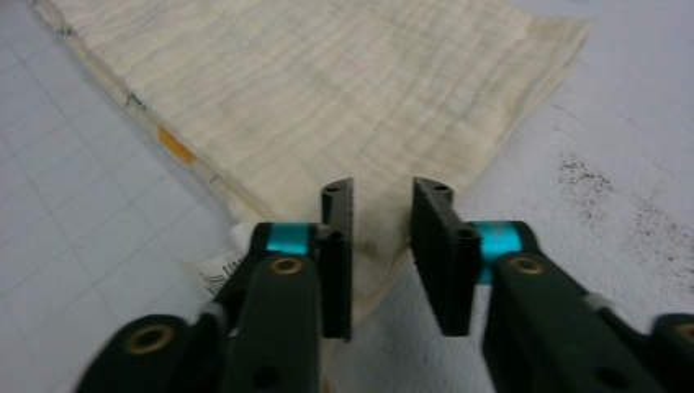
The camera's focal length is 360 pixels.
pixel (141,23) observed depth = 175 millimetres
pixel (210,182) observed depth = 131 millimetres
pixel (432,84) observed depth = 141 millimetres
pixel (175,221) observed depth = 126 millimetres
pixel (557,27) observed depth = 149 millimetres
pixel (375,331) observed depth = 103 millimetres
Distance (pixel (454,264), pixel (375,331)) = 43 millimetres
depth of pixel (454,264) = 71 millimetres
